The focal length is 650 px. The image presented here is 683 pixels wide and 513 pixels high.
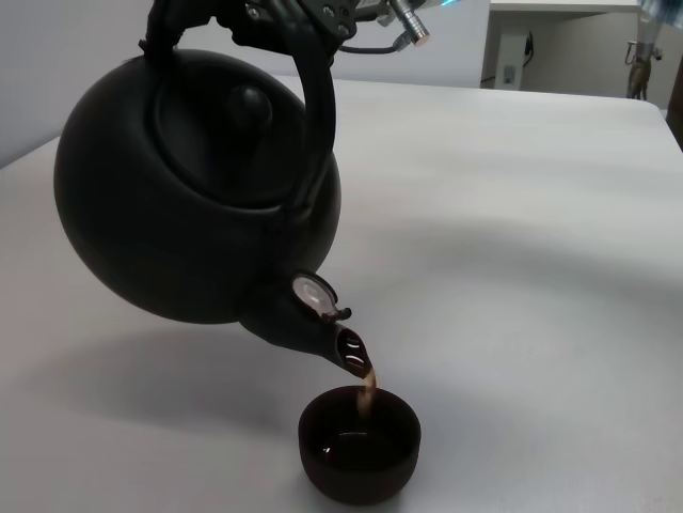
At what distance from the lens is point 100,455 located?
30.2cm

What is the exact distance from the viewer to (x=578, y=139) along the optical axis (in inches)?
25.48

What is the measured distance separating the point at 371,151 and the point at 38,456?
1.373 feet

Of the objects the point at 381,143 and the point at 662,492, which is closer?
the point at 662,492

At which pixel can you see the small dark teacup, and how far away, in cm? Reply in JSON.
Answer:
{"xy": [359, 444], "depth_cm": 29.6}

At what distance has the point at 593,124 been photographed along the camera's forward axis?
684mm

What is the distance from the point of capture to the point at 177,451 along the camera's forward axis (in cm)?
30.4

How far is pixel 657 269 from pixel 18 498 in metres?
0.396

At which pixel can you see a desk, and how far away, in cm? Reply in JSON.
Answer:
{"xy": [512, 182], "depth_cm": 56.2}

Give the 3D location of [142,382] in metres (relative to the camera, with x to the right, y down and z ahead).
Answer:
(-0.101, 0.065, 0.345)

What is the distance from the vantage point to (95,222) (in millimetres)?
258

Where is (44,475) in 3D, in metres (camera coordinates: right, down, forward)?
(-0.130, 0.096, 0.293)

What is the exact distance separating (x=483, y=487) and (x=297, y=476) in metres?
0.082

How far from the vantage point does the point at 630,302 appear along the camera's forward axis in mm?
404

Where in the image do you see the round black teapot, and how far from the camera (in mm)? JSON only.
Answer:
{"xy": [196, 192], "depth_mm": 253}

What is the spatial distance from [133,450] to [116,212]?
0.390ft

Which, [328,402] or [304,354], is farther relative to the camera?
[304,354]

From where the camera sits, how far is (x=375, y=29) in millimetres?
823

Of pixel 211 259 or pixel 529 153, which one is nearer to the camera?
pixel 211 259

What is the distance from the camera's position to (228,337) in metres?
0.377
